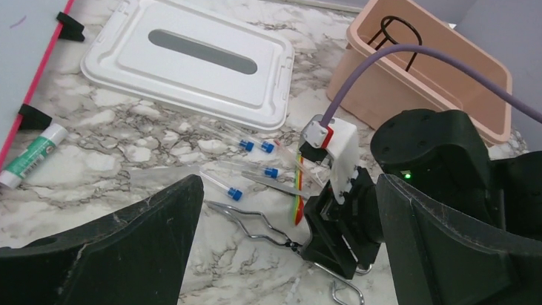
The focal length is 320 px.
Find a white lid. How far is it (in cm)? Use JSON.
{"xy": [180, 56], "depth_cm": 48.9}
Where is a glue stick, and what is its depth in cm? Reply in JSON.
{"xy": [18, 168], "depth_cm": 33.3}
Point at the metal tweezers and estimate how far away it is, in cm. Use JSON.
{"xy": [226, 209], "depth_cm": 41.1}
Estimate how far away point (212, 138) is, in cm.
45.5
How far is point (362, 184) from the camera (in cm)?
33.0
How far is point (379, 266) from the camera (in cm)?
45.1
